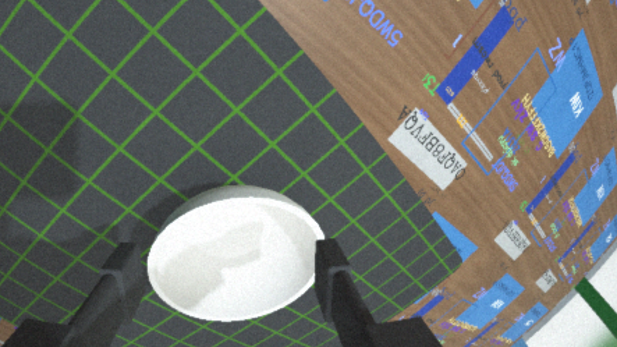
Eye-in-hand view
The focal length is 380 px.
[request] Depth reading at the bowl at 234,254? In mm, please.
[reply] Approx. 208 millimeters.
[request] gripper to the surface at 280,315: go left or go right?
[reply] Right.
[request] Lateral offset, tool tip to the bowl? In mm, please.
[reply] Right by 1 millimeter.
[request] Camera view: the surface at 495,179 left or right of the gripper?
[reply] Right.
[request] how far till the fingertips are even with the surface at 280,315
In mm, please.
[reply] Approx. 91 millimeters.
